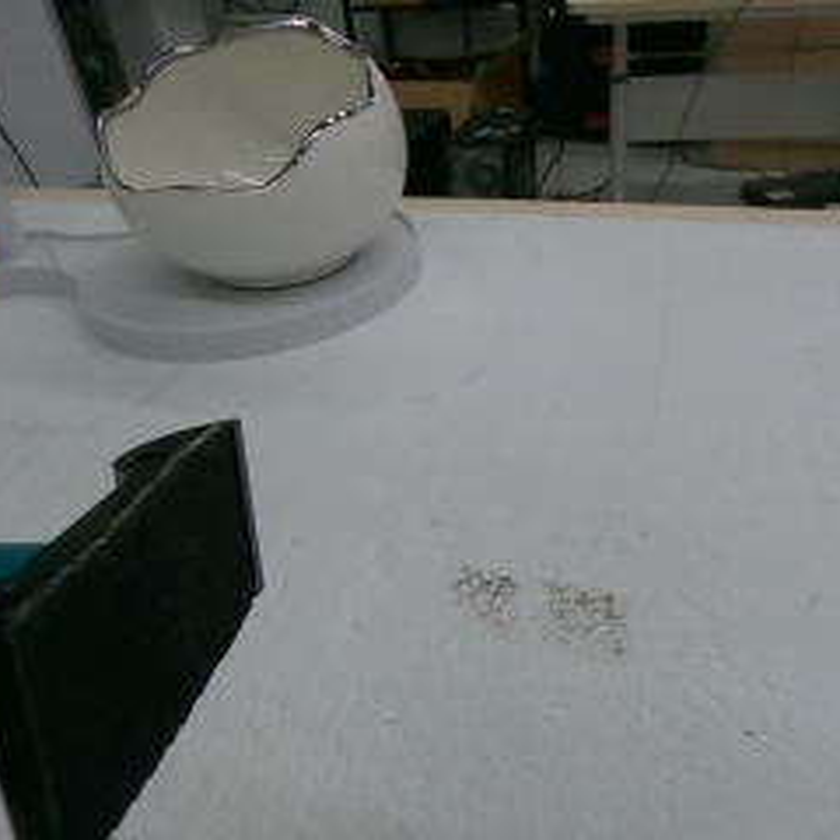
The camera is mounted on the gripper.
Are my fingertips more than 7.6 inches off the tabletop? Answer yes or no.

No.

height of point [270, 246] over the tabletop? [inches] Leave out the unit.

1.7

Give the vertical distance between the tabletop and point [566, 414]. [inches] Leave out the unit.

0.0

